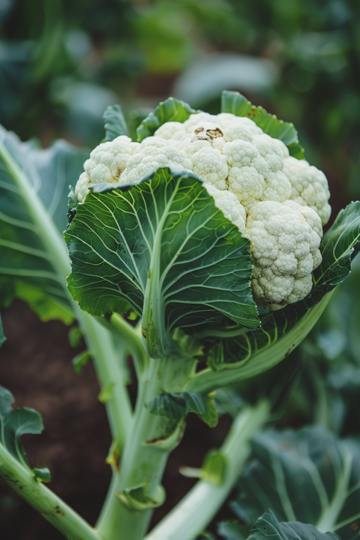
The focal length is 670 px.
Question: Camera distance of the cauliflower leaf at x=160, y=257? [millimetres] No need to be exact. Don't use digits.
Answer: Four hundred twelve millimetres

Question: 300 millimetres: is the thick stem at x=262, y=357 farther than that from the camera?
Answer: Yes

Question: Which one is closer to the lens, the cauliflower at x=235, y=190 or the spot at x=62, y=166, in this image?
Answer: The cauliflower at x=235, y=190

